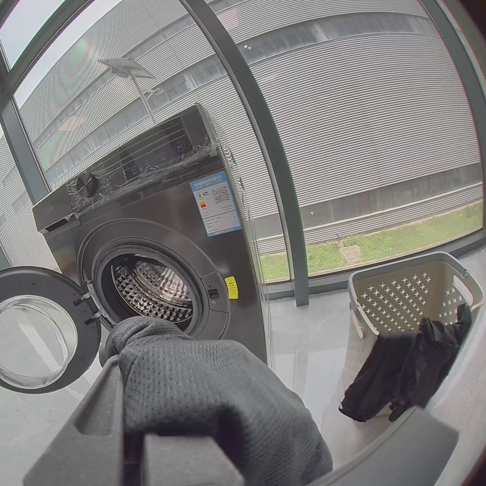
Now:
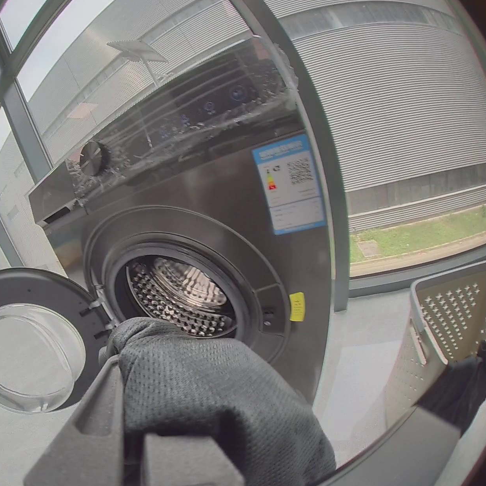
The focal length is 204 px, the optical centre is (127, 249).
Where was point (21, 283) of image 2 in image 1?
[27, 278]
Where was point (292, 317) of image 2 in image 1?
[229, 296]
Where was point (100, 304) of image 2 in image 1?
[90, 296]
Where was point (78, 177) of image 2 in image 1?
[75, 197]
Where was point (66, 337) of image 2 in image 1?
[63, 324]
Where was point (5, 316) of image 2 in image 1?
[14, 306]
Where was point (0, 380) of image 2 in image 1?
[6, 363]
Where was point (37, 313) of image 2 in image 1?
[40, 303]
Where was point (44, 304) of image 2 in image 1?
[46, 295]
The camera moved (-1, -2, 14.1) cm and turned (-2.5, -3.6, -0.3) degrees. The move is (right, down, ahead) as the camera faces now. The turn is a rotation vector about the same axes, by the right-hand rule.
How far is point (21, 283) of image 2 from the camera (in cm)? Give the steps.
Same point in image 1: (27, 278)
Lens distortion: too large to triangulate
Depth: about 45.4 cm
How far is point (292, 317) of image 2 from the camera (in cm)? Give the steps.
Same point in image 1: (229, 296)
Lens distortion: too large to triangulate
Depth: about 25.6 cm
